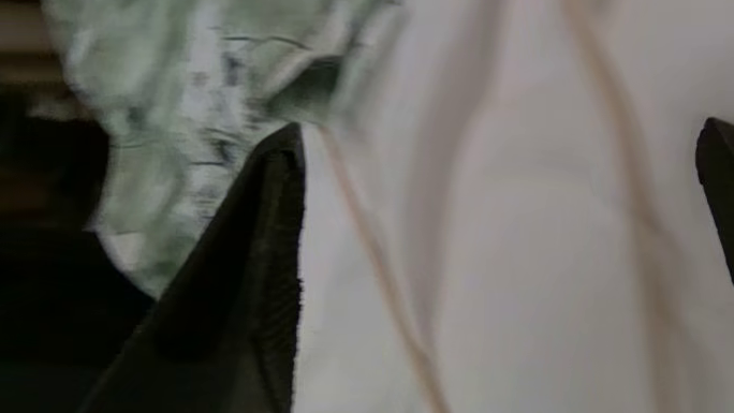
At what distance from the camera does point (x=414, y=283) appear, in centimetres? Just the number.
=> 20.6
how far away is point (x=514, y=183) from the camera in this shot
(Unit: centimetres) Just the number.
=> 16.3
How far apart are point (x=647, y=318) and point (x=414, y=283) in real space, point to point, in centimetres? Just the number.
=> 8.5
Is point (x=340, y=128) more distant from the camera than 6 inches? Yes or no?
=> yes
